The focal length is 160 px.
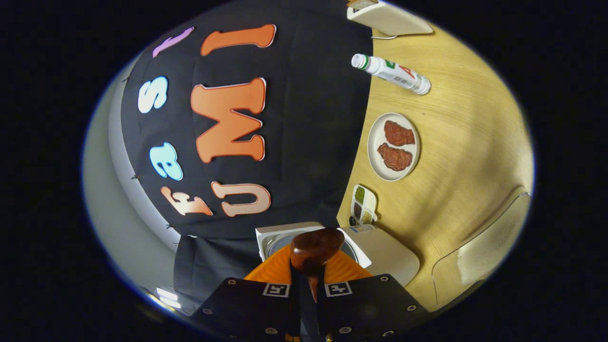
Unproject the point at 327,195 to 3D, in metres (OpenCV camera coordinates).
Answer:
(0.126, 0.141, 0.865)

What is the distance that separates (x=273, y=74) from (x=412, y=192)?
0.631 metres

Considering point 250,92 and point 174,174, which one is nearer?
point 250,92

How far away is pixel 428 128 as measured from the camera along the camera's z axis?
0.259 m

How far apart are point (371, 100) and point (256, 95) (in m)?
0.434

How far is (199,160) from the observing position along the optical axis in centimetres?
56.2

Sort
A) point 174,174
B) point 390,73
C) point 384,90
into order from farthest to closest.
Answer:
point 174,174
point 384,90
point 390,73

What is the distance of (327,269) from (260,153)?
0.608 metres

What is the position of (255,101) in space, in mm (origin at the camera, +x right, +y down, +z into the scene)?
(-189, -312, 497)

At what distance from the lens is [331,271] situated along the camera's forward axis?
0.080 meters

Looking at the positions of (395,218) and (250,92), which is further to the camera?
(250,92)

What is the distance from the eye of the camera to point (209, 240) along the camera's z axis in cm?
79.0

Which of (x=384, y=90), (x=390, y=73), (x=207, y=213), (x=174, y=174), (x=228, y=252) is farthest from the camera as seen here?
(x=228, y=252)

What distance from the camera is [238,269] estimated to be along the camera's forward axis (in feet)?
2.835

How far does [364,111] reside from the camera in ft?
1.936

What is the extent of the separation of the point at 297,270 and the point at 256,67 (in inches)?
25.21

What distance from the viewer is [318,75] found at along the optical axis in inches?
18.44

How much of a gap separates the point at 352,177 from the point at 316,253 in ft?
2.165

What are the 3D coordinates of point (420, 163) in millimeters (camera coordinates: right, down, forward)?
(288, -32, 304)

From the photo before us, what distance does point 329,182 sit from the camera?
0.810 metres

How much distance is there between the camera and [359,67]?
0.212 metres

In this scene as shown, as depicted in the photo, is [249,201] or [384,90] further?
[249,201]

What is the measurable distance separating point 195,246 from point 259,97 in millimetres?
1120
